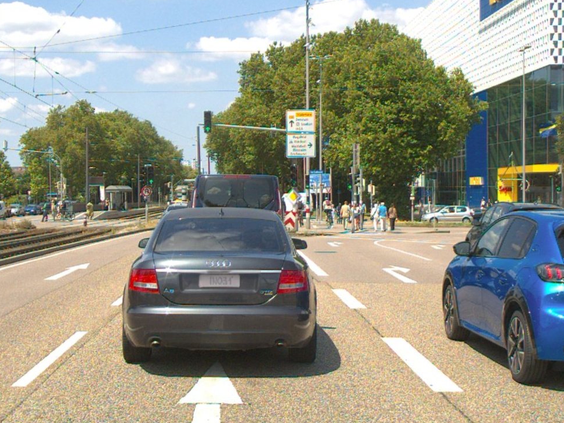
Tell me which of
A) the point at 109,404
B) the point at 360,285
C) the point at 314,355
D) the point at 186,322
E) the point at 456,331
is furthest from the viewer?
the point at 360,285

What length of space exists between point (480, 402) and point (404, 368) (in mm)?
1417

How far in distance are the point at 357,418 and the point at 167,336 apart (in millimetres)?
2021

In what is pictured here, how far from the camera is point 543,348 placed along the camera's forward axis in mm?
7699

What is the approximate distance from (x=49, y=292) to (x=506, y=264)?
9181 mm

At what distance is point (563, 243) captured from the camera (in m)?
7.78

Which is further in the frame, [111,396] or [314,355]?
[314,355]

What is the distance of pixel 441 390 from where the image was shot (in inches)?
305

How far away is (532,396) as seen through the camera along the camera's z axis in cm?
754

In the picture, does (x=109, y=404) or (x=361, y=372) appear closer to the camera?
(x=109, y=404)

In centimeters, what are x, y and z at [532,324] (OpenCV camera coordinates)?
(212, 91, 801)

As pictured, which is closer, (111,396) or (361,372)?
(111,396)

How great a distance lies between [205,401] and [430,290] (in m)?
9.63

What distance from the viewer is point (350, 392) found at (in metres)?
7.58

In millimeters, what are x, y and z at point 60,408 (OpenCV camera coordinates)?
(-1654, 1404, 6955)

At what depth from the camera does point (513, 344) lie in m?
8.49

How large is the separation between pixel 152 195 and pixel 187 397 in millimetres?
48715

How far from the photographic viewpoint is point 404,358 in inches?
361

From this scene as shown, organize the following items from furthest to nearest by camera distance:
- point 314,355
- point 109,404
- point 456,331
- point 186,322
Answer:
point 456,331 > point 314,355 > point 186,322 > point 109,404

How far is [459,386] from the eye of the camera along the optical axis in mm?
7873

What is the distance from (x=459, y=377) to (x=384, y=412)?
1.53m

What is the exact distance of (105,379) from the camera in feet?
26.6

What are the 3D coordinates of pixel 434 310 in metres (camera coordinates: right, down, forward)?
(2.18, 1.35, 13.48)
